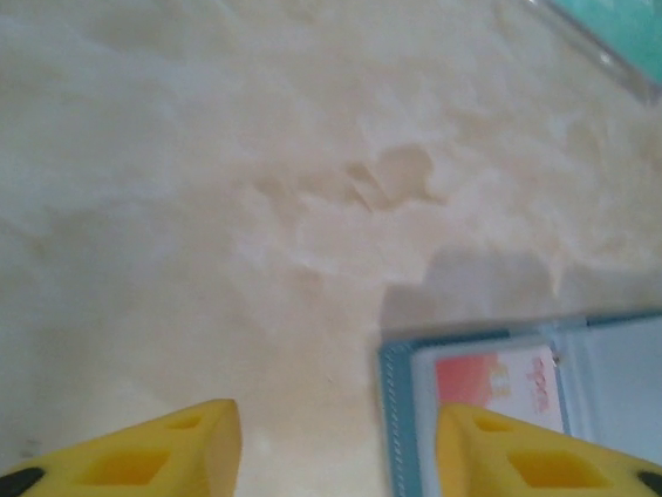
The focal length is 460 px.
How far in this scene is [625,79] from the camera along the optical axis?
242 mm

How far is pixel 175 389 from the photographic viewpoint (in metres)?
0.149

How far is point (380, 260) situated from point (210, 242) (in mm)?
64

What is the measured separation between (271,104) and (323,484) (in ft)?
0.460

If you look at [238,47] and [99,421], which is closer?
[99,421]

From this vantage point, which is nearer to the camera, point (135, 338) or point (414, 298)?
point (135, 338)

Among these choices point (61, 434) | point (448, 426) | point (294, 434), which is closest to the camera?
point (448, 426)

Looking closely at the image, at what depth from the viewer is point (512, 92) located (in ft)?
0.716

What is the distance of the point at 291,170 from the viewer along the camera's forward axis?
176 mm

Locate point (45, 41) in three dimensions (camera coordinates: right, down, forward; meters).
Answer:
(-0.098, -0.071, 0.159)

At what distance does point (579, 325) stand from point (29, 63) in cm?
23.3

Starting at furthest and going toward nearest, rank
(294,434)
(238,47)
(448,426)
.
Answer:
(238,47) → (294,434) → (448,426)

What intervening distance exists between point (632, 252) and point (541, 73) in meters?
0.098

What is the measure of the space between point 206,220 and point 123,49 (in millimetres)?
69

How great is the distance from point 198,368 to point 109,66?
11.1 centimetres

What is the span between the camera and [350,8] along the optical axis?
200mm

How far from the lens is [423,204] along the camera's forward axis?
19.1cm

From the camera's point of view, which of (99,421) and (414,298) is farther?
(414,298)

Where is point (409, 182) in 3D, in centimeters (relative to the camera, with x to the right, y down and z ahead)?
(3.2, -2.7, 19.1)

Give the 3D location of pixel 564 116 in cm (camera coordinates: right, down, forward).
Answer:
(11.5, -6.5, 22.5)

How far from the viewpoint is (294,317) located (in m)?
0.165

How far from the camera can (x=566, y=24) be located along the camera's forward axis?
0.233 meters

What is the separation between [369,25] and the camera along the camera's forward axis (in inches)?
7.92
